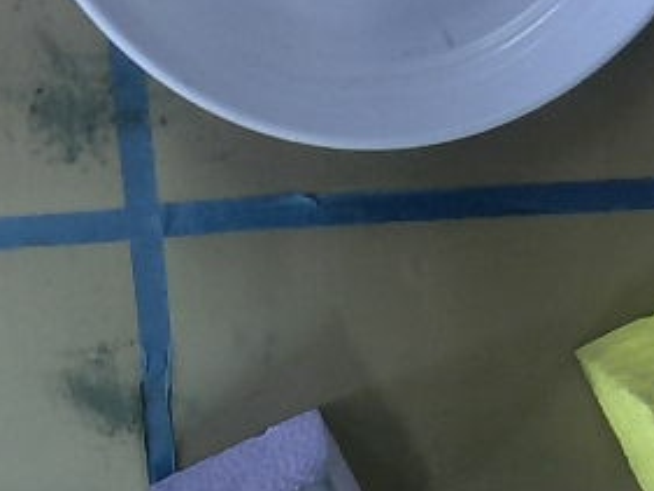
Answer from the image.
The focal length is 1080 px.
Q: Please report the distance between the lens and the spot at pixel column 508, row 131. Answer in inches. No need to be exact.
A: Depth: 13 in.
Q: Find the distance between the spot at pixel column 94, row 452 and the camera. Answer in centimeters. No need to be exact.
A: About 34 cm from the camera.
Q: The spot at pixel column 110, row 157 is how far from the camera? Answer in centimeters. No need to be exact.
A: Roughly 32 cm from the viewpoint.
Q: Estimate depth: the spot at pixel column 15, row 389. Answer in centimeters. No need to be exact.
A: Depth: 33 cm.
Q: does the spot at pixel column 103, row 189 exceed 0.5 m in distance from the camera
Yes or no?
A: no
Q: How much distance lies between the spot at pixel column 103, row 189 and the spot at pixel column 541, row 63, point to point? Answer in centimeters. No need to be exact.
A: I'd say 13 cm.
